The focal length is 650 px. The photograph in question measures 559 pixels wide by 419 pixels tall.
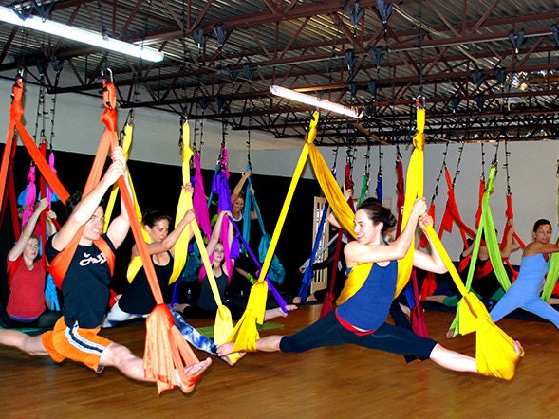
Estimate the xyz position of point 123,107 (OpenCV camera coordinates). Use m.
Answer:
(-3.06, -2.01, 12.87)

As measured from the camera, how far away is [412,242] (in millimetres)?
3840

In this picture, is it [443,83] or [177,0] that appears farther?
[443,83]

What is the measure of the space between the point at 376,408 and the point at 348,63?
5114 millimetres

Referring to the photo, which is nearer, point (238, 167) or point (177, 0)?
point (177, 0)

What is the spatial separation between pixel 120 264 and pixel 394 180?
598cm

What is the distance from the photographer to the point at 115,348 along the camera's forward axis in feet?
12.0

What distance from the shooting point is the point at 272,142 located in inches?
685

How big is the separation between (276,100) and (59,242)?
11539 millimetres

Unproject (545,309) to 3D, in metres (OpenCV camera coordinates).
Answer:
(2.67, 1.00, 6.43)

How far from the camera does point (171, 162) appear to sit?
46.0 feet

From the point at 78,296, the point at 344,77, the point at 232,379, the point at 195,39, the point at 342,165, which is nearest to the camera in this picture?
the point at 78,296

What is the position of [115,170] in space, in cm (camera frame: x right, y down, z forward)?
(-85, -20, 338)

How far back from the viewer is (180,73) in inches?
428

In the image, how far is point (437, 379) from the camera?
16.3 ft

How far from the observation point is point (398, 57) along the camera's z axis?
10.4 m

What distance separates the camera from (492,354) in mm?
3910

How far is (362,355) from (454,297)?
12.1 feet

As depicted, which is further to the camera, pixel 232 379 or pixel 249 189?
pixel 249 189

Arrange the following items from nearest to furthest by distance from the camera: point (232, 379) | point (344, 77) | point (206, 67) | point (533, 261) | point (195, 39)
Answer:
point (232, 379) → point (533, 261) → point (195, 39) → point (206, 67) → point (344, 77)

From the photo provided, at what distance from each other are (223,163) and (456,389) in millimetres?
4163

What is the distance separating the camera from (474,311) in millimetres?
4118

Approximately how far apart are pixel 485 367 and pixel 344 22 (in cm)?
608
